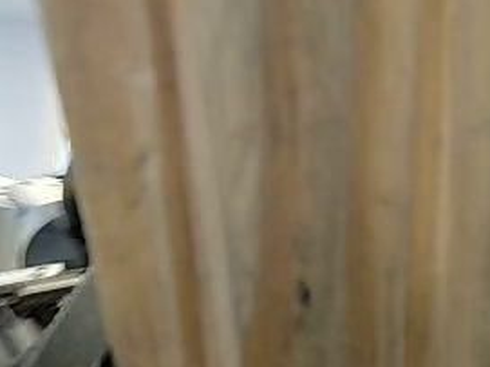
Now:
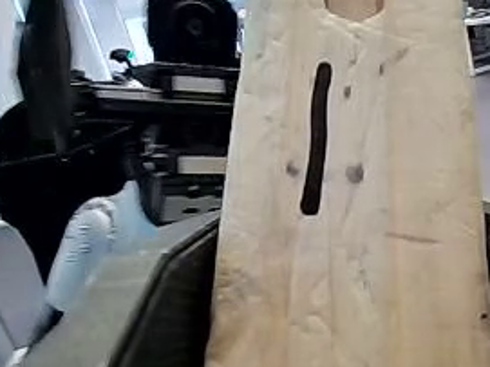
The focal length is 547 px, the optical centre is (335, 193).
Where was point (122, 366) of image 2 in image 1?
on the gripper
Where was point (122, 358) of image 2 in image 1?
on the gripper
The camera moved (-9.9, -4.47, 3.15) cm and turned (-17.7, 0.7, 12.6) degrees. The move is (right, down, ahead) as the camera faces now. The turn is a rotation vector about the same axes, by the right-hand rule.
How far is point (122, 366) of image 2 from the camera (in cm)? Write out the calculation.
Match in image 1: it moves with the camera, so can't triangulate
Depth ≈ 5.8 cm
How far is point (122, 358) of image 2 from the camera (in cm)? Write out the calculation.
Match in image 1: it moves with the camera, so can't triangulate
Depth ≈ 5.9 cm
